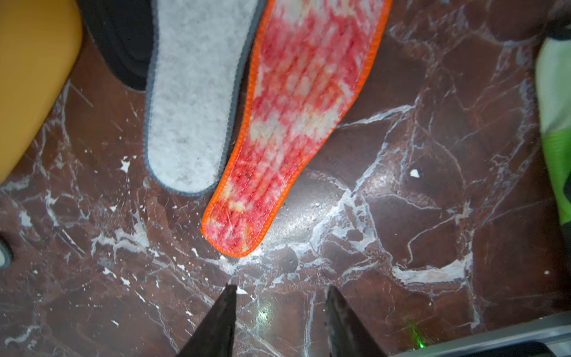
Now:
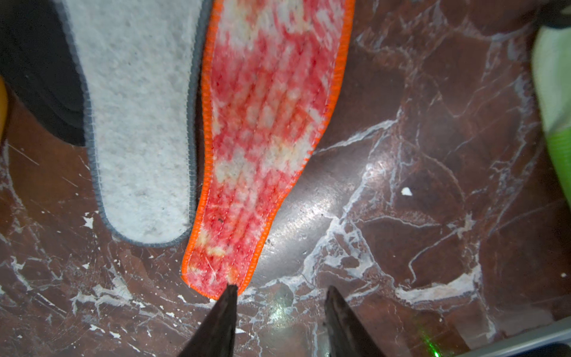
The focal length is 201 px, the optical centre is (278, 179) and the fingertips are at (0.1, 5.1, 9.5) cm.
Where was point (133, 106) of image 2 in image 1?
[193, 59]
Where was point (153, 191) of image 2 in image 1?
[192, 140]
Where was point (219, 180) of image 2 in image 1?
[251, 138]
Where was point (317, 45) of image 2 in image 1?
[356, 29]
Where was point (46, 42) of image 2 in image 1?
out of view
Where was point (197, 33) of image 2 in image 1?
[258, 4]
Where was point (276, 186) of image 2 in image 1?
[302, 150]
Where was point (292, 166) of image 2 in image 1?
[319, 133]
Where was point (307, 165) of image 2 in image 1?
[332, 135]
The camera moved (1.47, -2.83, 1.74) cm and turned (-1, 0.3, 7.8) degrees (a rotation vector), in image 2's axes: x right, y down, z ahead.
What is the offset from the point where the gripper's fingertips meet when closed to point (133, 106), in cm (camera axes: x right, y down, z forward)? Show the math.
Match in image 1: (193, 59)
Lens distortion: small
Without the rotation = (193, 59) rotated by (1, -0.3, -7.8) degrees = (175, 67)
Parallax in x = 175 − 133 = 42 px
Pixels from centre = 175 − 278 = -103 px
Depth = (focal length × move right − pixels from centre × move ahead) / parallax = (201 × 1.47 − (-103) × 1.74) / 42 = (295.47 − (-179.22)) / 42 = 474.69 / 42 = 11.3 cm
Right of the camera ≈ -8.1 cm
Down from the camera ≈ -3.9 cm
From the fingertips = (right, down, depth) − fingertips = (-8.1, -3.9, 11.3) − (0.1, 5.1, 9.5) = (-8.2, -9.0, 1.8) cm
Between the fingers? no
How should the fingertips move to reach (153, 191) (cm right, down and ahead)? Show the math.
Match in image 1: (192, 140)
Lens distortion: small, but non-square pixels can throw off triangulation
Depth by eye ≈ 13.3 cm
Right of the camera = (x − centre x) × depth / focal length = (153 − 278) × 13.3 / 201 = -8.3 cm
Down from the camera = (y − centre y) × depth / focal length = (191 − 179) × 13.3 / 201 = 0.8 cm
From the fingertips = (right, down, depth) − fingertips = (-8.3, 0.8, 13.3) − (0.1, 5.1, 9.5) = (-8.4, -4.3, 3.8) cm
Between the fingers? no
